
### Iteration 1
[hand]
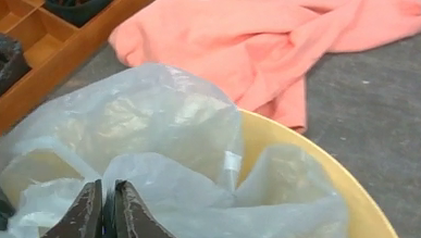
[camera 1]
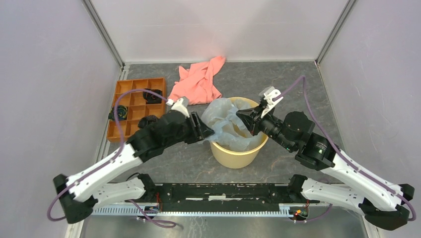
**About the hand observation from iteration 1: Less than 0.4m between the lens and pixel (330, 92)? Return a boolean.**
false


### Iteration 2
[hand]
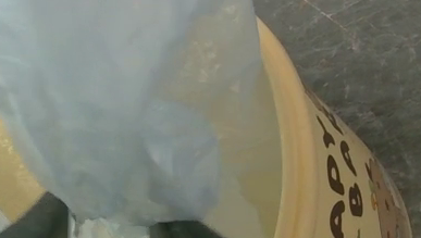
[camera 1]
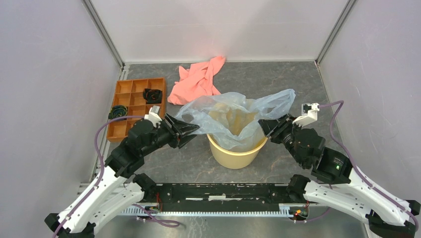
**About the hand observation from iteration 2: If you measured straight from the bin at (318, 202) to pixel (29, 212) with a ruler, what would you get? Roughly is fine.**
about 0.11m

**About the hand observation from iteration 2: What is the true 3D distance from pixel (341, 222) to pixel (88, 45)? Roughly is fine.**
about 0.15m

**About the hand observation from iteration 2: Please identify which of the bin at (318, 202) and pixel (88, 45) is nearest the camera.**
pixel (88, 45)

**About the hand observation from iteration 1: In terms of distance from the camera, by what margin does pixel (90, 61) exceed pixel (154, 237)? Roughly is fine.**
about 0.55m

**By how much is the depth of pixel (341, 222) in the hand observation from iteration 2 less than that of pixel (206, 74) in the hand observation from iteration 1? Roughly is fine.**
0.37m

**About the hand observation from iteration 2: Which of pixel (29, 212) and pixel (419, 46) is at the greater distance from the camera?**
pixel (419, 46)

